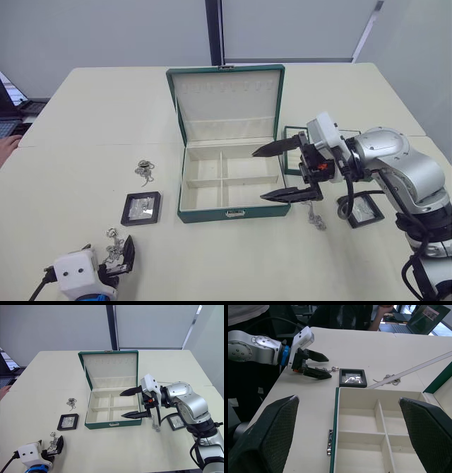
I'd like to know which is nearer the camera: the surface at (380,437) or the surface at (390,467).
surface at (390,467)
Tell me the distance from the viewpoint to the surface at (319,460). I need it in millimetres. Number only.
232
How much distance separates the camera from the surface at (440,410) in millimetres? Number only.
73
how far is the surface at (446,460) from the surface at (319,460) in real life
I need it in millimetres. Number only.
204
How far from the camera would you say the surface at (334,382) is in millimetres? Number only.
389
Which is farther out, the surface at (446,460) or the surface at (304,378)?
surface at (304,378)
